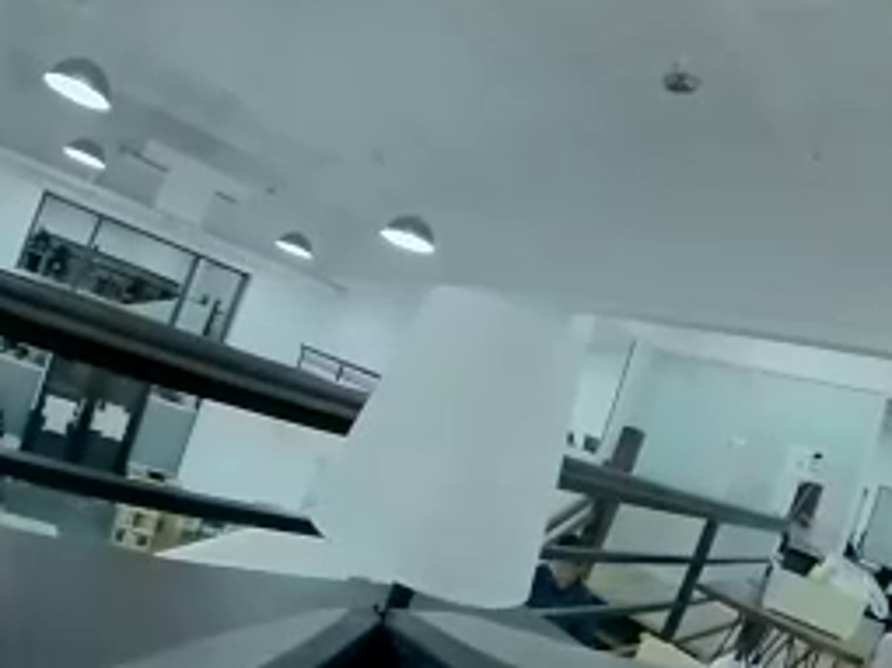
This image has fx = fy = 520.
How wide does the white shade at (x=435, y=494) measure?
13.4cm

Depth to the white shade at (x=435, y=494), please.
31.1cm

